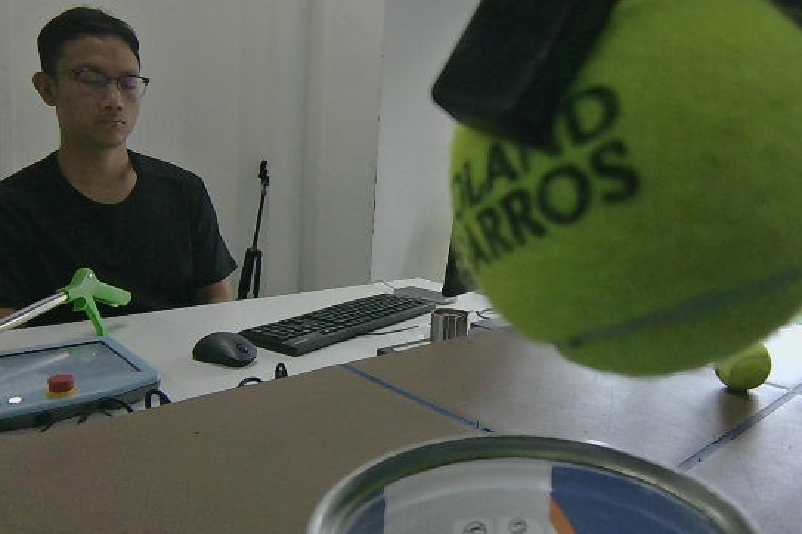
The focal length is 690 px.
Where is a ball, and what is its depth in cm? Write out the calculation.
Pixel: (650, 244)
Endpoints: (574, 81), (779, 325)
Span in the image = sqrt((779 - 574)^2 + (325 - 81)^2) = 319 px
Actual span: about 5.8 cm
Distance from the camera = focal length * actual span / span in the image = 690 * 5.8 / 319 = 12.5 cm
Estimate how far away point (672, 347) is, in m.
0.126
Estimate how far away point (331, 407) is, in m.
0.696
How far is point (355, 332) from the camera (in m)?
1.301
